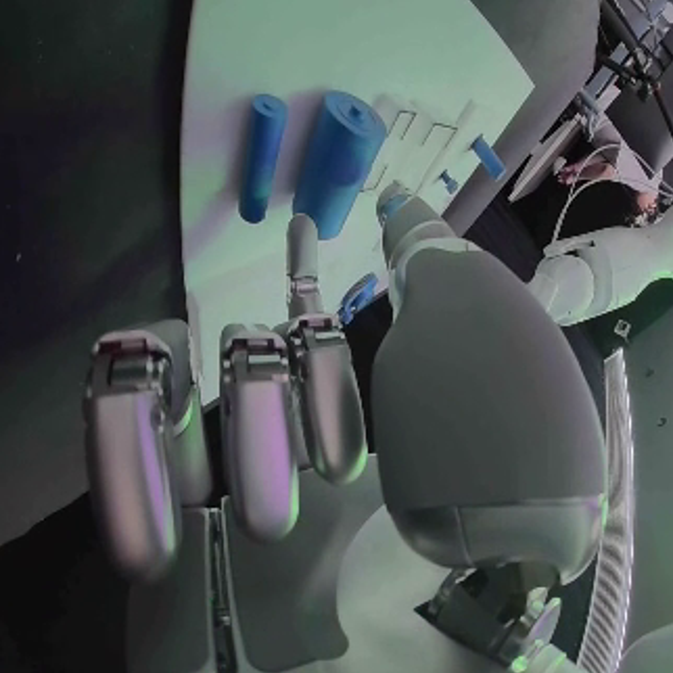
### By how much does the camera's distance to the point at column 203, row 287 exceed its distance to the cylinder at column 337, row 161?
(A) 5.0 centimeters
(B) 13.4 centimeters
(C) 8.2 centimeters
A

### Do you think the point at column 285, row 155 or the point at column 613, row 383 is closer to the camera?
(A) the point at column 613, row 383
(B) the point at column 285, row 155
B

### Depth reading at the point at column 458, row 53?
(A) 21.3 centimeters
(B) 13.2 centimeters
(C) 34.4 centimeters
B

